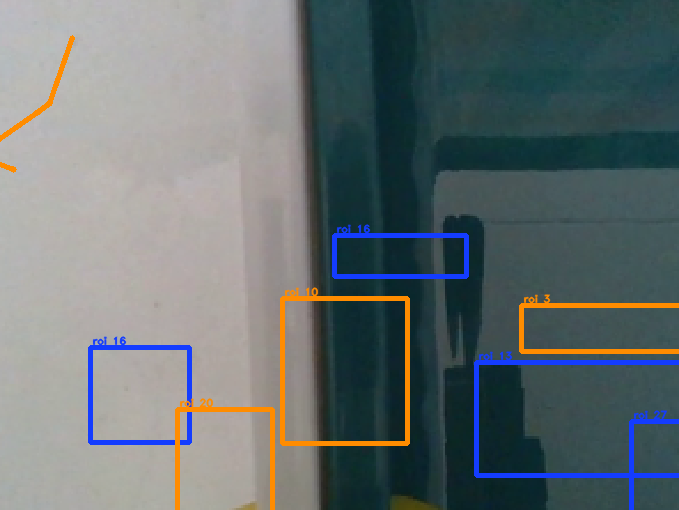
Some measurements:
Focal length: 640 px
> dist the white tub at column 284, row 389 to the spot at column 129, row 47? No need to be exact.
10 cm
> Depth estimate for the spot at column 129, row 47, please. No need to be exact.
13 cm
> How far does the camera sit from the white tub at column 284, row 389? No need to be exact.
6 cm
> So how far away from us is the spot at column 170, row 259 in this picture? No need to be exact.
13 cm
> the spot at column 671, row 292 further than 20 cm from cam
no
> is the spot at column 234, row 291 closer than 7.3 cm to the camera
no
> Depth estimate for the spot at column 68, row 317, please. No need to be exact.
13 cm
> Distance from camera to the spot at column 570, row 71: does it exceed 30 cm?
no
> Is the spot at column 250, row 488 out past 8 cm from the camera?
yes
